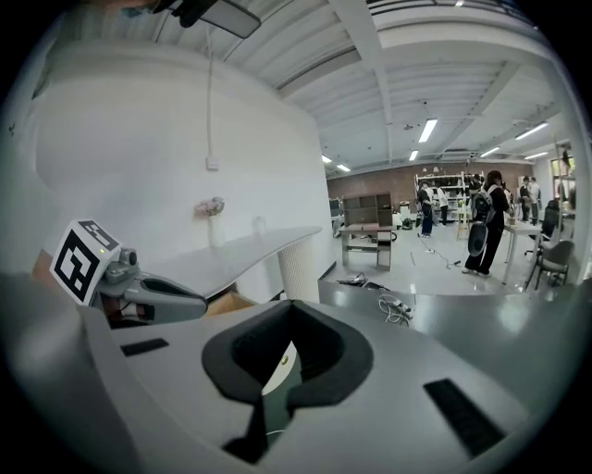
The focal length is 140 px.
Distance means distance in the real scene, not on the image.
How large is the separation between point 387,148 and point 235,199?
4991 mm

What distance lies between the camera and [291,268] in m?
0.995

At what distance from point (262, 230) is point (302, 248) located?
356 mm

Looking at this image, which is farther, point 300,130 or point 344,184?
point 344,184

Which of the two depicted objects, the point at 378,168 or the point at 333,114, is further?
the point at 378,168

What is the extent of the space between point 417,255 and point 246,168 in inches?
127.48

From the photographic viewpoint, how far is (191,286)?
0.351m

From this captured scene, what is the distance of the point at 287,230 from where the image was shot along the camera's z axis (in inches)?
44.90

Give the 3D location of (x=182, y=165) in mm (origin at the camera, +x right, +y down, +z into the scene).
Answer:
(-735, -447, 720)

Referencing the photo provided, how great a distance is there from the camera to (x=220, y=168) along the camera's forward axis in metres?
0.936

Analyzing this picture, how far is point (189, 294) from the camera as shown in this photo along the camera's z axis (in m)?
0.163

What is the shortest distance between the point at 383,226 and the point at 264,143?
2155 millimetres

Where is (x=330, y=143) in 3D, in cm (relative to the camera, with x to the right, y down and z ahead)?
(97.2, -244.5, 335.0)

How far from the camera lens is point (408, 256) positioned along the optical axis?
2.319 meters

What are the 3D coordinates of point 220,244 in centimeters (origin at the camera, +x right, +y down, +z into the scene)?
(-48.5, 7.6, 85.2)

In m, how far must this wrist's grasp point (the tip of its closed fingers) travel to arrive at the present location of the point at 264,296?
1.301

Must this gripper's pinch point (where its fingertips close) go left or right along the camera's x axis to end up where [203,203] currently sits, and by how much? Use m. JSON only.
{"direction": "left", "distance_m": 0.565}

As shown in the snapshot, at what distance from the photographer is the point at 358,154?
4.206m

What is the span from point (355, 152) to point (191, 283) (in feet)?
17.159

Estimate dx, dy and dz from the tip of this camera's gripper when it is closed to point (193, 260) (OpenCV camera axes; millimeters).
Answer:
(-507, 86, 510)

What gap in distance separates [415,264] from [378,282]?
3.119 ft

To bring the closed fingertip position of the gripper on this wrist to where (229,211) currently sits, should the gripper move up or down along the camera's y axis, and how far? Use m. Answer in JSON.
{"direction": "up", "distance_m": 0.220}

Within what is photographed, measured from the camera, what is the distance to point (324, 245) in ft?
7.480

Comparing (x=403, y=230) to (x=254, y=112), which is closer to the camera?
(x=254, y=112)

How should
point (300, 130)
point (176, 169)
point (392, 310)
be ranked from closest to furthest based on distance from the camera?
1. point (176, 169)
2. point (392, 310)
3. point (300, 130)

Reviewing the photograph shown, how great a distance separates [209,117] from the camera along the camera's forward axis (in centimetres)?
80.9

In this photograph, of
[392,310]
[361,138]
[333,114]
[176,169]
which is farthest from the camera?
[361,138]
